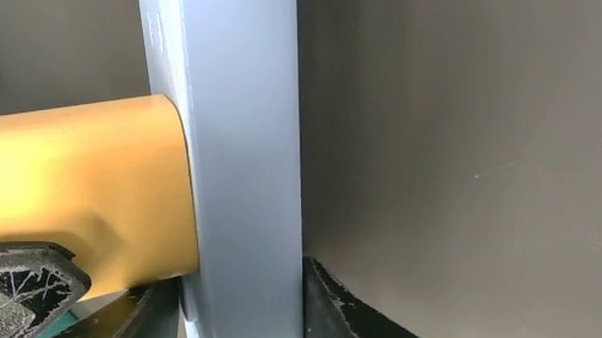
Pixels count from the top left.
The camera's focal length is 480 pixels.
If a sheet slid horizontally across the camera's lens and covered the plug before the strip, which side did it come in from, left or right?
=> left
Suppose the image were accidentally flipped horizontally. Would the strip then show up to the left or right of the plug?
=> left
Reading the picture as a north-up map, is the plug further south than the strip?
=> yes
